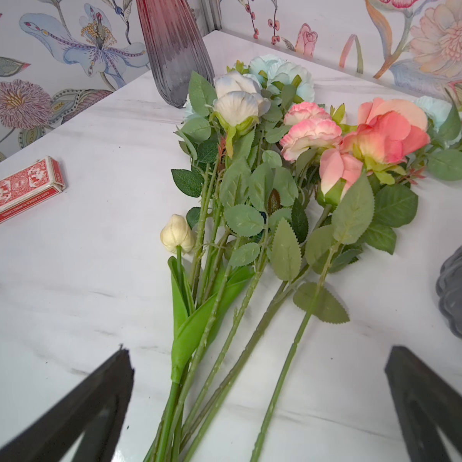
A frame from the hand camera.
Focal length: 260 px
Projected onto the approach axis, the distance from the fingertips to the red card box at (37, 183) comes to 290 mm.
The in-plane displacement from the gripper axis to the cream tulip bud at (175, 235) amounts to 91 mm left and 49 mm down.
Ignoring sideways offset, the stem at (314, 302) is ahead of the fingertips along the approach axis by 117 mm.
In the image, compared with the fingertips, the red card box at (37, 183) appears higher.
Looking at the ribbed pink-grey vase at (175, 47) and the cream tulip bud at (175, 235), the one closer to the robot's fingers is the cream tulip bud.
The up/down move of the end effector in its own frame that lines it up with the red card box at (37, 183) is 33 mm down.
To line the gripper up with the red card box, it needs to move 322 mm left.
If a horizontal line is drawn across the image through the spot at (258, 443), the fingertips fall above it.
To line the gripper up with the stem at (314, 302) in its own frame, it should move 49 mm right and 78 mm down.
